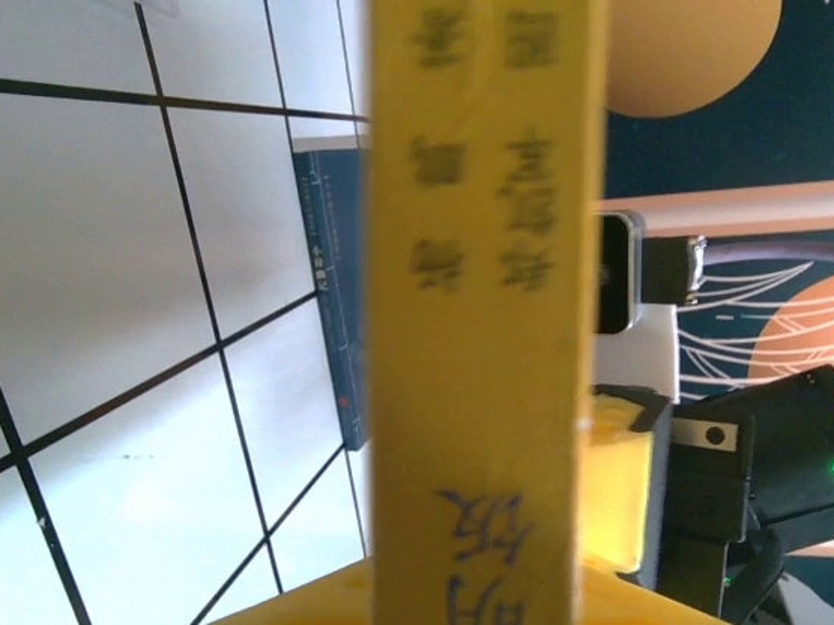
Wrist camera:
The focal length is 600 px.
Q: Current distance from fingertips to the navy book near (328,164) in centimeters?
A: 30.5cm.
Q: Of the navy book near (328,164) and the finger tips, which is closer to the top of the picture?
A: The navy book near (328,164).
